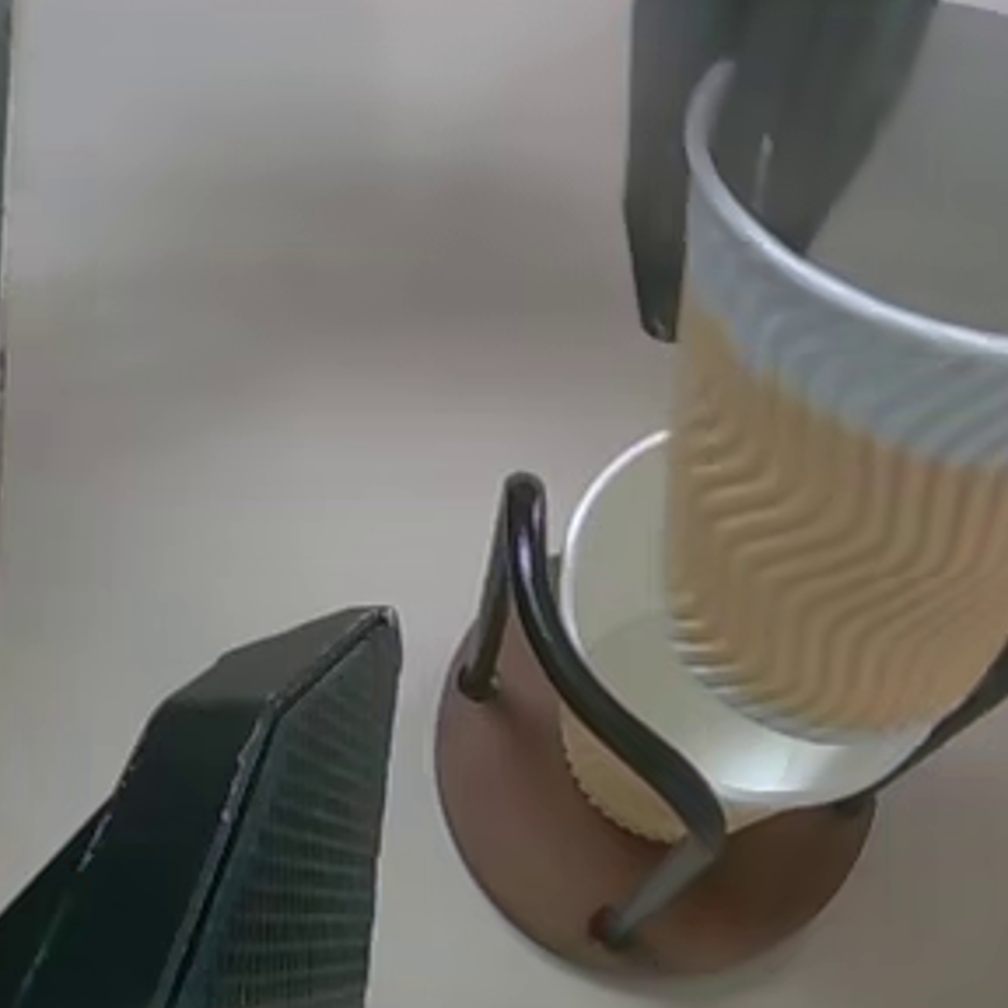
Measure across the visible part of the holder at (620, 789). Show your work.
Actual size ≈ 9.5 cm
Edges: (463, 642), (780, 939)
Apparent size = √((780 − 463)² + (939 − 642)²) = 434 px
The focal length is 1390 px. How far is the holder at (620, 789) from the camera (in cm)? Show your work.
Distance from the camera = focal length × actual size / apparent size = 1390 × 9.5 / 434 = 30.4 cm
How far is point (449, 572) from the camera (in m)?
0.328
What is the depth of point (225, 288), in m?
0.350
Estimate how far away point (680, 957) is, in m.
0.298
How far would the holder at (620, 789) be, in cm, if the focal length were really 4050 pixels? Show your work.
Distance from the camera = focal length × actual size / apparent size = 4050 × 9.5 / 434 = 88.7 cm
